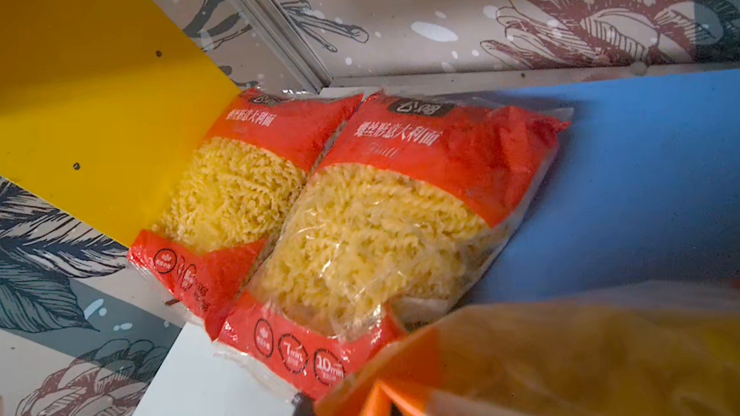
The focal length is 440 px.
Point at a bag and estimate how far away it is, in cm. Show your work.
Position in the image: (403, 220)
Endpoints: (300, 389), (472, 105)
Size in pixels = √((472 - 300)² + (389 - 105)²) = 332 px
True size ≈ 19.1 cm
Distance from the camera = focal length · true size / size in pixels = 440 · 19.1 / 332 = 25.3 cm
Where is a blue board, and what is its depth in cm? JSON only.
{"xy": [718, 175], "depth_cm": 21.4}
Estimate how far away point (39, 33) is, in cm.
36.6
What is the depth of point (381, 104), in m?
0.330
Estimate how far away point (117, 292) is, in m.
0.625
